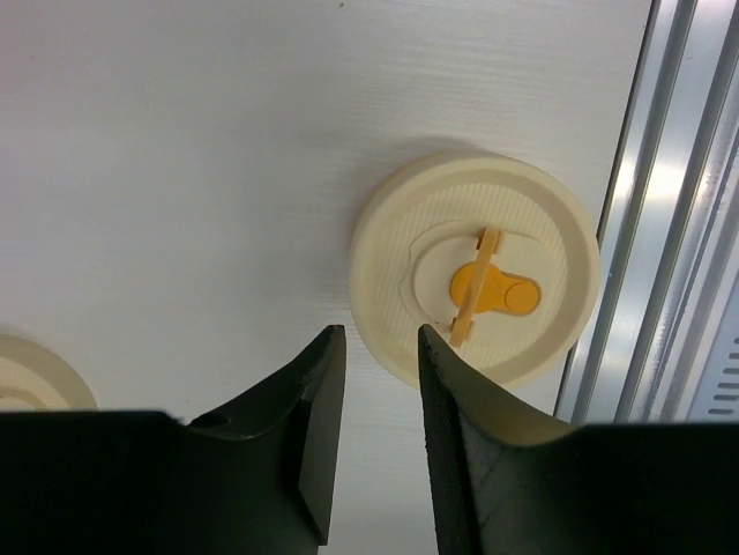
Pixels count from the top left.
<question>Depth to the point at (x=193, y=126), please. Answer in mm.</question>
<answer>roughly 239 mm</answer>
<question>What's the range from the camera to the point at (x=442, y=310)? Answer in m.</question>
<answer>roughly 0.209 m</answer>
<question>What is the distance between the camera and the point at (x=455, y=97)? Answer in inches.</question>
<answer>roughly 9.4 in</answer>
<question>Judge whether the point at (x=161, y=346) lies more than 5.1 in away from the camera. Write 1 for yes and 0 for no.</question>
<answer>1</answer>
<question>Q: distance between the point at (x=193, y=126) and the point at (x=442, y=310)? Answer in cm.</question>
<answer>roughly 16.3 cm</answer>
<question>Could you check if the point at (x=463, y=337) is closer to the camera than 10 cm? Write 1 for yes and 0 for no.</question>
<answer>0</answer>
